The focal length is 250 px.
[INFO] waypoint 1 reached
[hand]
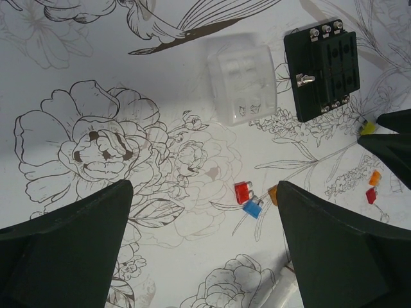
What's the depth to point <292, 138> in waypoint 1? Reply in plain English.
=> Around 259 mm.
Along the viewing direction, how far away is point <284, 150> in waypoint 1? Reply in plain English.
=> It's 258 mm away.
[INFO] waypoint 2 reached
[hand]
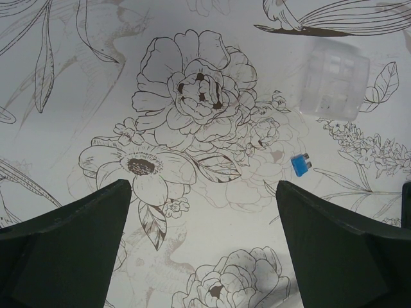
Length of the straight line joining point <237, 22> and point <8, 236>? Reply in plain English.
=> Roughly 216 mm.
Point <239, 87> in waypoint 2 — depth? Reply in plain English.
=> Maybe 226 mm.
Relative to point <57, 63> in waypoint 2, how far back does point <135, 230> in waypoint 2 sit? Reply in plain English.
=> That's about 39 mm.
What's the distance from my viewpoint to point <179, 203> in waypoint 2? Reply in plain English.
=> 234 mm or so.
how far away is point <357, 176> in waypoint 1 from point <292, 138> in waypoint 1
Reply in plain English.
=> Straight line: 123 mm.
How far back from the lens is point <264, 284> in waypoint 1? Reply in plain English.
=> Close to 289 mm.
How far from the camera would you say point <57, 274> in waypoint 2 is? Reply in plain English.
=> About 78 mm.
